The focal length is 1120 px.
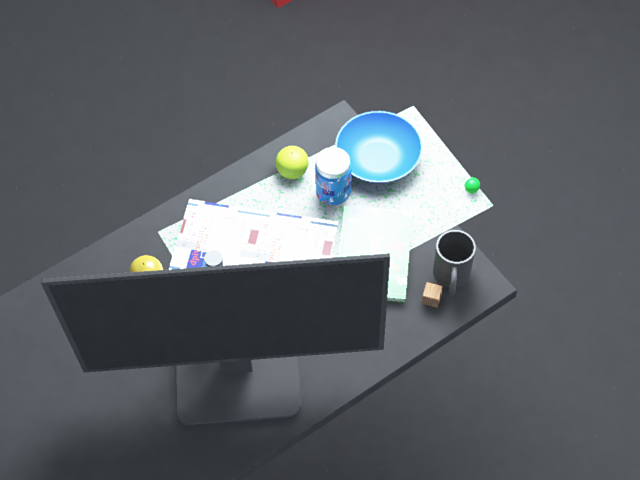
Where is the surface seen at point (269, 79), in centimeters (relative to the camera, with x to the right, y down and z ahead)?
(-15.3, -48.5, 338.2)

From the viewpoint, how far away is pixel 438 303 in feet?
6.733

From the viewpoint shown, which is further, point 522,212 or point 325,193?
point 522,212

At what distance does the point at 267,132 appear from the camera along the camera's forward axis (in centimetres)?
328.0

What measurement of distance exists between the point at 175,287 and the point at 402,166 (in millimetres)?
687

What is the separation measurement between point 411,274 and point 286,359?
11.51 inches

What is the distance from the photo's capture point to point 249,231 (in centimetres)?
215.6

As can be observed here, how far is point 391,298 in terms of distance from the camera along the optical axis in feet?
6.776

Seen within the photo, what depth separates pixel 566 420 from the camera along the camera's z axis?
9.204ft

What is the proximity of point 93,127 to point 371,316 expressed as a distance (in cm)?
172.1

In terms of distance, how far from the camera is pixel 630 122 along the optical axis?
10.750ft

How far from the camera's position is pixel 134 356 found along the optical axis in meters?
1.882

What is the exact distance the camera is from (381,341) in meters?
1.905

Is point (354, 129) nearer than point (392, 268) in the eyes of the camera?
No

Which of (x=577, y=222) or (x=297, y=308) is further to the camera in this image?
(x=577, y=222)

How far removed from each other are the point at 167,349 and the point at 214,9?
74.68 inches

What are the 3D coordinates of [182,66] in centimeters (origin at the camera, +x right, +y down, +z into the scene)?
(-42.0, -52.9, 341.4)
